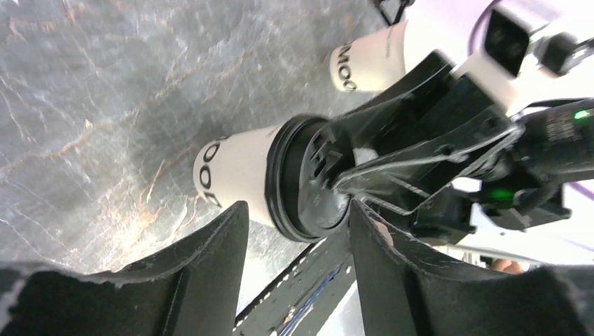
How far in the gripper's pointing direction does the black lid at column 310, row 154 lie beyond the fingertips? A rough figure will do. 43mm
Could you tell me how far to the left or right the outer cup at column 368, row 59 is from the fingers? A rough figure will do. 86mm right
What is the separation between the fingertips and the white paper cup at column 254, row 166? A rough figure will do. 58mm
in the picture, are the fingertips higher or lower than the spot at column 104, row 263 higher
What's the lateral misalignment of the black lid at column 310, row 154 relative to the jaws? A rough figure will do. 8mm right
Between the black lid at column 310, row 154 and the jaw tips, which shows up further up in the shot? the black lid at column 310, row 154
